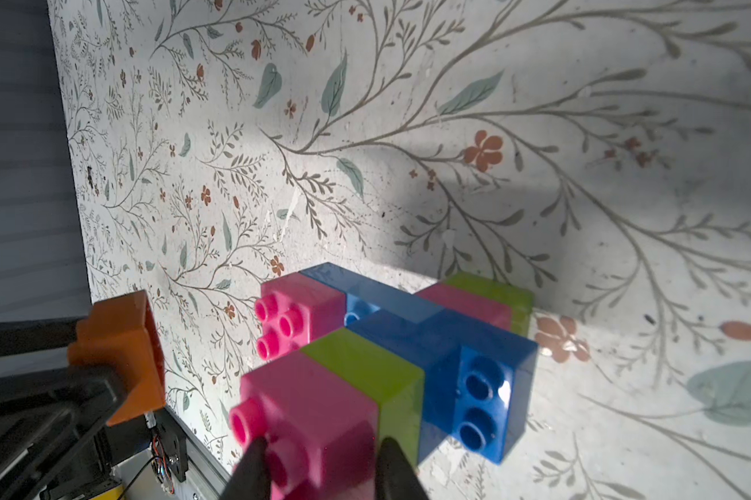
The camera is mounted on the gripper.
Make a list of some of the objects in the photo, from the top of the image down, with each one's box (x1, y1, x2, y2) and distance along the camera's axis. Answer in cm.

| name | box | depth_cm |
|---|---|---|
| green plastic block | [444, 271, 533, 337] | 15.0 |
| green plastic block | [301, 328, 425, 466] | 9.9 |

